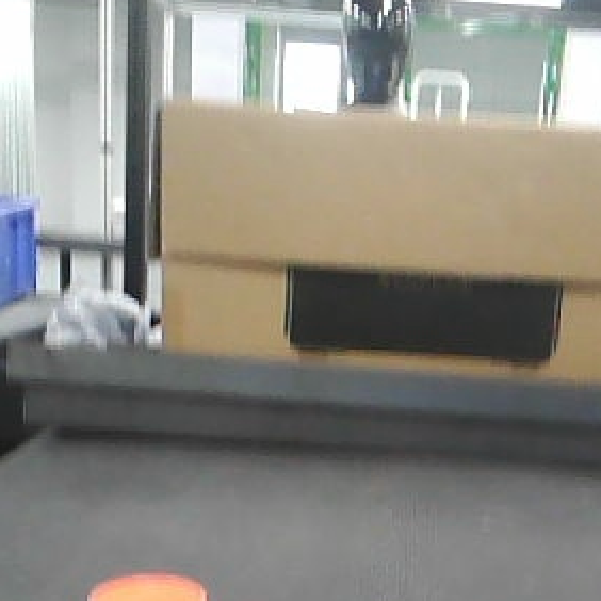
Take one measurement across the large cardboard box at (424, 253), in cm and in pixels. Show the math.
True size ≈ 21.4 cm
Endpoints: (418, 367), (433, 123)
Size in the image = sqrt((433 - 418)^2 + (367 - 123)^2) = 244 px
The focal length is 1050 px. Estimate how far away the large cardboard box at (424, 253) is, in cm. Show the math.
Distance = focal length * true size / size in the image = 1050 * 21.4 / 244 = 92.1 cm
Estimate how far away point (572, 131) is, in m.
0.926
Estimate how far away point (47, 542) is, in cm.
70.9
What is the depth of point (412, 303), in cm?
94.3
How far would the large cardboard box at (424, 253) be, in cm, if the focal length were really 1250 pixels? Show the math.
Distance = focal length * true size / size in the image = 1250 * 21.4 / 244 = 109.6 cm
